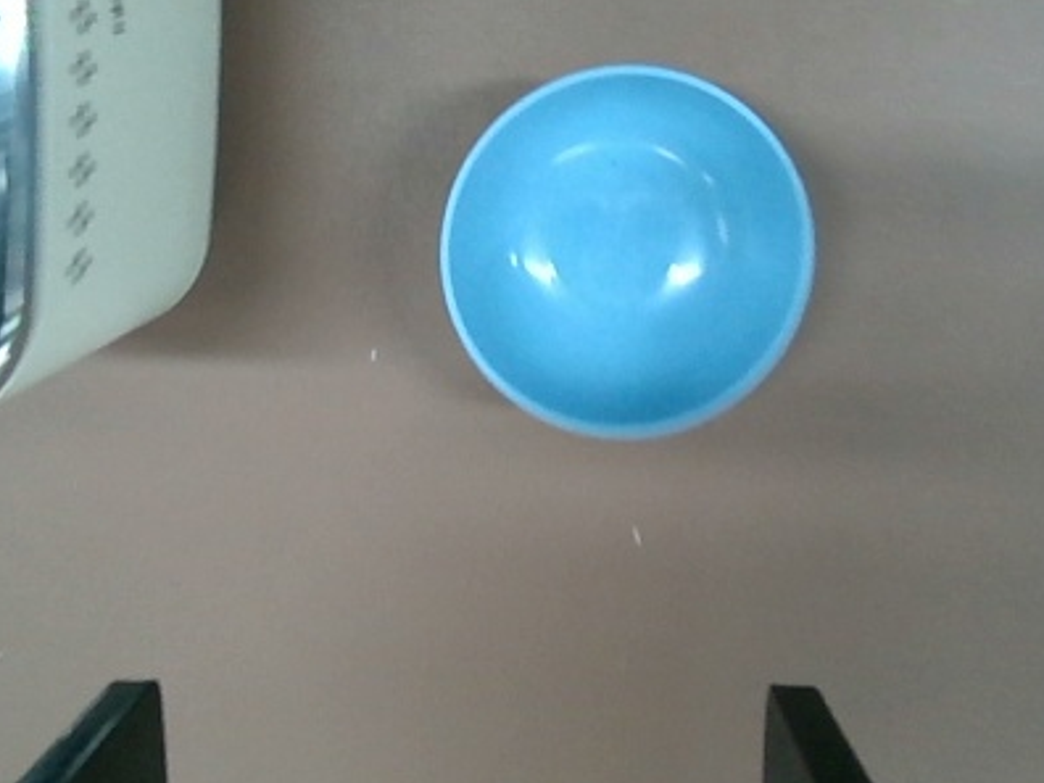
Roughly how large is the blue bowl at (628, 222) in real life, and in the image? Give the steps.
Actual span ≈ 13.7 cm
Opposite edges: (441, 251), (813, 251)
Apparent span = 813 − 441 = 372 px
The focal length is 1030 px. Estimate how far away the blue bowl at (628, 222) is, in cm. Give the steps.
Distance = focal length × actual span / apparent span = 1030 × 13.7 / 372 = 37.9 cm
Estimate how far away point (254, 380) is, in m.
0.436
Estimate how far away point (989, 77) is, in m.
0.408
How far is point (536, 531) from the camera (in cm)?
45.1
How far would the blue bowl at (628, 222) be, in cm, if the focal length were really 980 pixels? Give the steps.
Distance = focal length × actual span / apparent span = 980 × 13.7 / 372 = 36.1 cm
